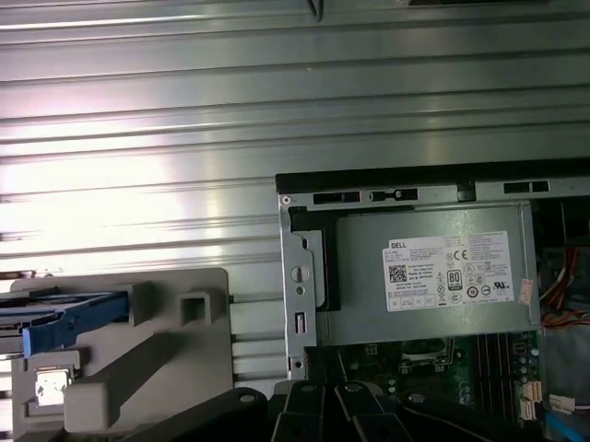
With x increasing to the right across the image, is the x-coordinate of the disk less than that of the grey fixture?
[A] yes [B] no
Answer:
[A] yes
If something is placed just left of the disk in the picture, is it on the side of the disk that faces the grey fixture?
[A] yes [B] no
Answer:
[B] no
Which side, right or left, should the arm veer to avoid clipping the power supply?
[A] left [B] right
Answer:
[A] left
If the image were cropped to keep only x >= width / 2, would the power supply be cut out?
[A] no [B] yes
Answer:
[A] no
